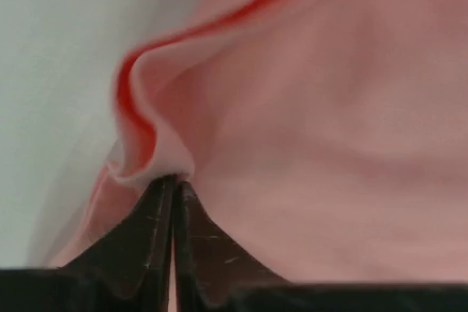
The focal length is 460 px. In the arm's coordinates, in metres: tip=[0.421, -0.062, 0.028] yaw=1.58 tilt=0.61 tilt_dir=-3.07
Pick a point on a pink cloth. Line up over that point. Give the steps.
Pink cloth: pixel (374, 100)
Spot straight below the gripper: (170, 181)
Gap right in the picture ≈ 0.064 m
Gap up in the picture ≈ 0.029 m
Picture right, in the arm's axes = (cos(yaw), sin(yaw)) = (cos(1.58), sin(1.58)) = (-0.009, 1.000)
Picture up, in the arm's axes = (-sin(yaw), cos(yaw)) = (-1.000, -0.009)
Move = gap right × picture right + gap up × picture up = 0.064 × (-0.009, 1.000) + 0.029 × (-1.000, -0.009) = (-0.030, 0.064) m
New position = tip + move = (0.421, -0.062) + (-0.030, 0.064) = (0.391, 0.002) m
Length of the move = √((-0.030)² + 0.064²) = 0.071 m
Lined up before the move (within 0.02 m)? 0.071 ≥ 0.02, so no
